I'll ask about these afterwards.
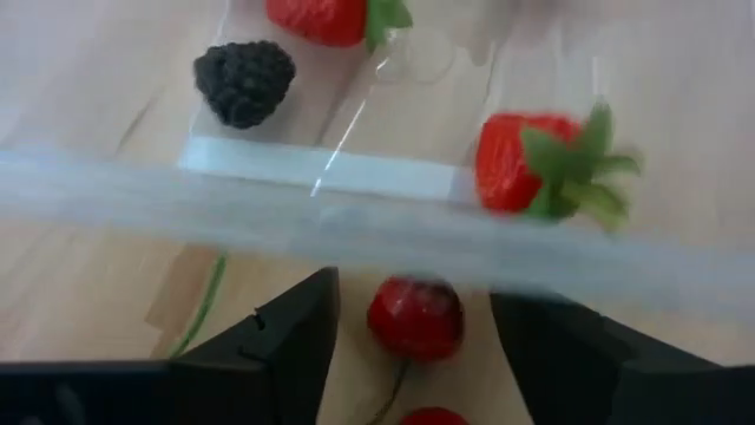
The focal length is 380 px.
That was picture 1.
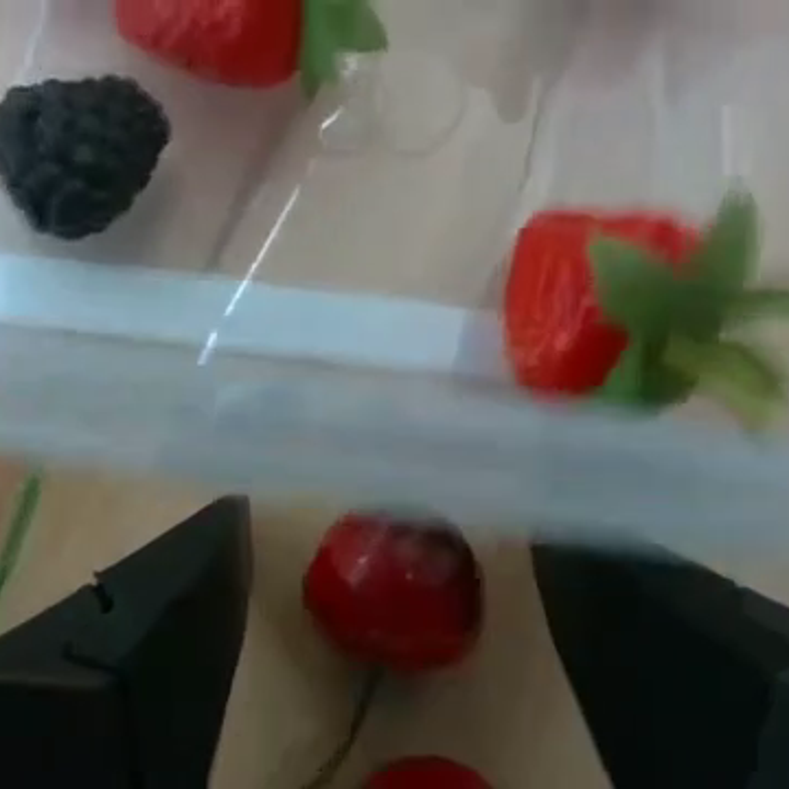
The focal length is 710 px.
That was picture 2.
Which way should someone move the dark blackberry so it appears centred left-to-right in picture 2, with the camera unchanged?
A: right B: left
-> A
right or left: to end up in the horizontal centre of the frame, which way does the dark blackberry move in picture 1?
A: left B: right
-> B
